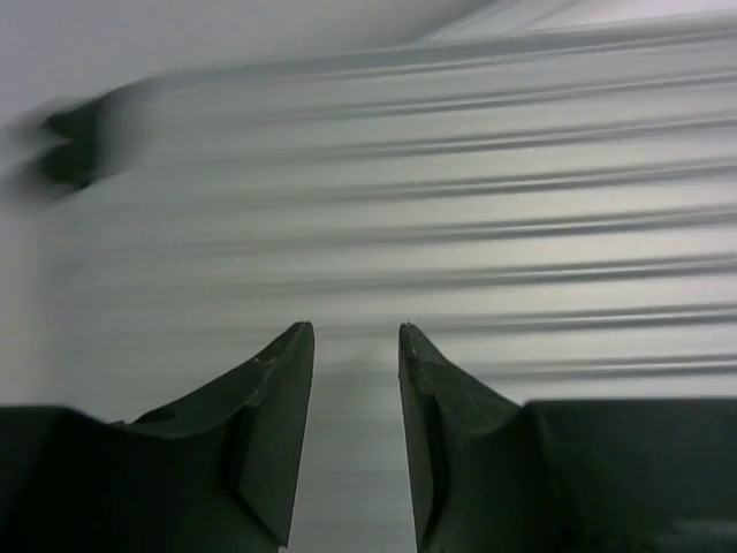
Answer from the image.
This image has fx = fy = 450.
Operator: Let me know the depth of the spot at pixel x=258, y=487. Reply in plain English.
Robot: It's roughly 3.1 inches from the lens.
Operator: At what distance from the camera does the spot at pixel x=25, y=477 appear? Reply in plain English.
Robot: I'd say 1.2 inches.
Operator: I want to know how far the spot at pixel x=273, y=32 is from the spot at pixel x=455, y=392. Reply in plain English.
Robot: roughly 17.4 inches
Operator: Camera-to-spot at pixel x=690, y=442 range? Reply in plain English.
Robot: I'd estimate 1.3 inches.
